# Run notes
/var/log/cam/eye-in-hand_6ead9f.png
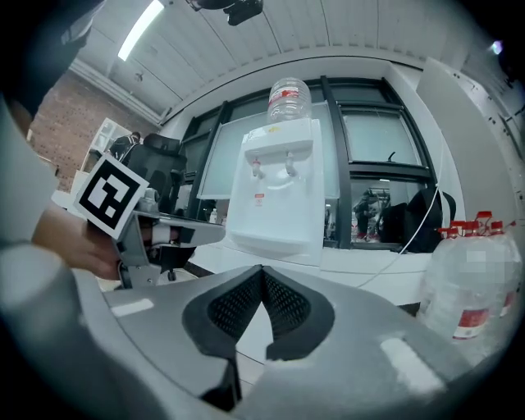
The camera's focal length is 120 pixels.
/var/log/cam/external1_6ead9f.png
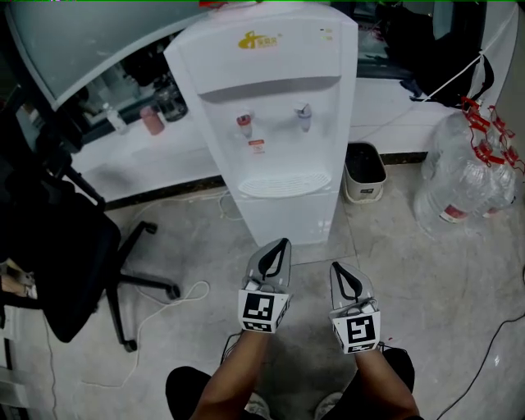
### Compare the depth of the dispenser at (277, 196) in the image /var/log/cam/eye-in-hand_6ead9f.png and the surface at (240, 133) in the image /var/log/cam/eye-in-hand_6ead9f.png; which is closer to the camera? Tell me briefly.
The dispenser at (277, 196) in the image /var/log/cam/eye-in-hand_6ead9f.png is in front.

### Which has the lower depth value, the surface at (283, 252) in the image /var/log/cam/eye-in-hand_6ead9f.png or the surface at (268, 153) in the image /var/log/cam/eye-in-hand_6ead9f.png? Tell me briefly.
the surface at (283, 252) in the image /var/log/cam/eye-in-hand_6ead9f.png

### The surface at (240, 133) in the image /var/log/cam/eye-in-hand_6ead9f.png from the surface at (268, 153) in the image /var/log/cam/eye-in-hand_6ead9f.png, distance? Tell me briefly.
About 138.3 cm.

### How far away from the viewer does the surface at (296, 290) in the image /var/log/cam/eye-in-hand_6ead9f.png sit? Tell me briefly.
6.3 cm from the camera.

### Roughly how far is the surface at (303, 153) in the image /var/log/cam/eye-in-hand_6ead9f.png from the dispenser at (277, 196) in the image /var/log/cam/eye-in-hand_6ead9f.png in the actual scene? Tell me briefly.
The distance is about 15.6 cm.

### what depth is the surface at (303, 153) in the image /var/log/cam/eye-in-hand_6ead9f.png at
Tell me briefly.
Somewhere near 35.6 cm.

